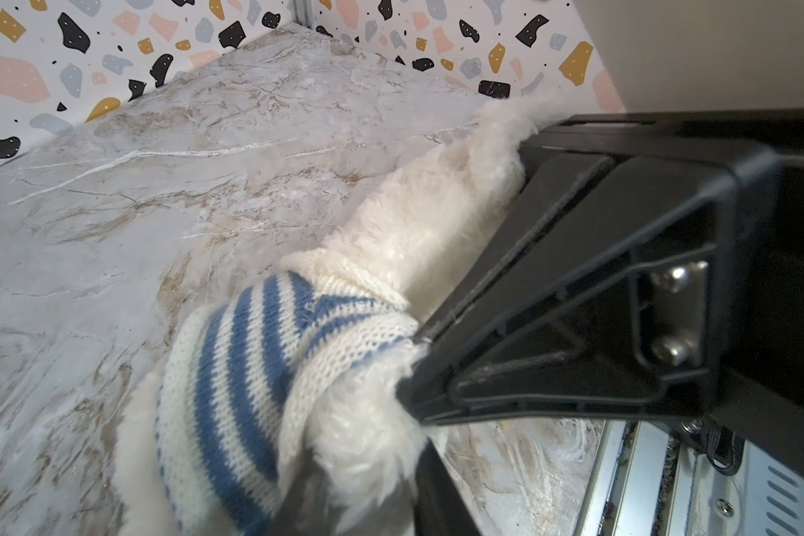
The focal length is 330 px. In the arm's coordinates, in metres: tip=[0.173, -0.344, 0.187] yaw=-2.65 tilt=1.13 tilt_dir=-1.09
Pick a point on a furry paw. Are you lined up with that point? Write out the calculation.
Furry paw: at (365, 441)
Where the gripper would land, going straight down: (367, 458)
Gap right in the image ~ 0.000 m
Gap up in the image ~ 0.000 m
Image right, in the arm's axes = (cos(yaw), sin(yaw)) = (cos(-2.65), sin(-2.65)) = (-0.882, -0.472)
Image up, in the arm's axes = (-sin(yaw), cos(yaw)) = (0.472, -0.882)
Move = gap right * image right + gap up * image up = 0.000 * (-0.882, -0.472) + 0.000 * (0.472, -0.882) = (0.000, 0.000) m
Target = tip + move = (0.173, -0.344) + (0.000, 0.000) = (0.173, -0.344) m
Distance to move = sqrt(0.000**2 + 0.000**2) = 0.000 m
Lined up (within 0.02 m)? 0.000 < 0.02, so yes
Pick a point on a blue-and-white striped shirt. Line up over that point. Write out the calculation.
Blue-and-white striped shirt: at (231, 374)
Where the gripper would land, going straight down: (367, 458)
Gap right in the image ~ -0.041 m
Gap up in the image ~ 0.021 m
Image right, in the arm's axes = (cos(yaw), sin(yaw)) = (cos(-2.65), sin(-2.65)) = (-0.882, -0.472)
Image up, in the arm's axes = (-sin(yaw), cos(yaw)) = (0.472, -0.882)
Move = gap right * image right + gap up * image up = -0.041 * (-0.882, -0.472) + 0.021 * (0.472, -0.882) = (0.046, 0.001) m
Target = tip + move = (0.173, -0.344) + (0.046, 0.001) = (0.219, -0.343) m
Distance to move = sqrt(0.046**2 + 0.001**2) = 0.046 m
Lined up before moving (within 0.02 m)? 0.046 >= 0.02, so no
